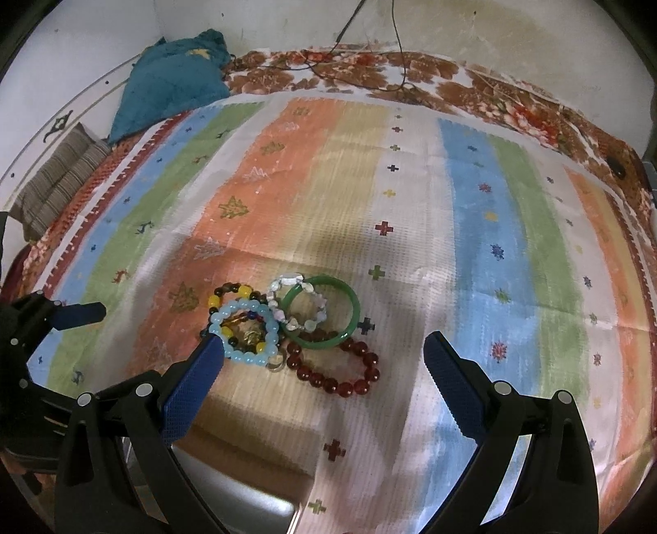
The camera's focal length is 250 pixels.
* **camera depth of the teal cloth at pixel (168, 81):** 45.1 centimetres
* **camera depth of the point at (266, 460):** 16.3 centimetres
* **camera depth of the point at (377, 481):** 14.6 centimetres
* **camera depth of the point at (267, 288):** 24.9 centimetres
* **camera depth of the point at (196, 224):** 29.6 centimetres
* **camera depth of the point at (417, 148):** 35.8 centimetres
